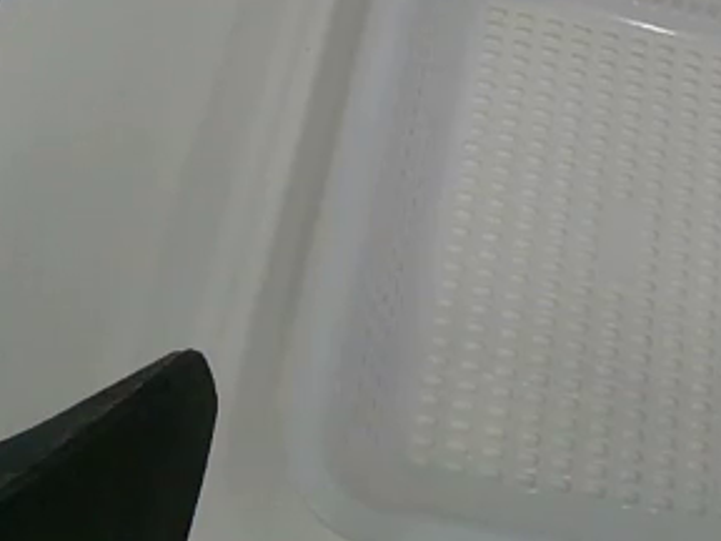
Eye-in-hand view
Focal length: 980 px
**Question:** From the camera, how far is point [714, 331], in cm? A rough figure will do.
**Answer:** approx. 46cm

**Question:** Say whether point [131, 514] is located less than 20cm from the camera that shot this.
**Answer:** yes

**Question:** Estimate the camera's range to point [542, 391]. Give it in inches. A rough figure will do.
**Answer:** approx. 17in

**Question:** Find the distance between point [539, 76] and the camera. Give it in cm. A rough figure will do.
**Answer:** approx. 51cm

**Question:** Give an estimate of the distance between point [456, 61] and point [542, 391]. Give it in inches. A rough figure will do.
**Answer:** approx. 7in

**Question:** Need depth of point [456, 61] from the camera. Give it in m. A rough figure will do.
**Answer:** approx. 0.50m

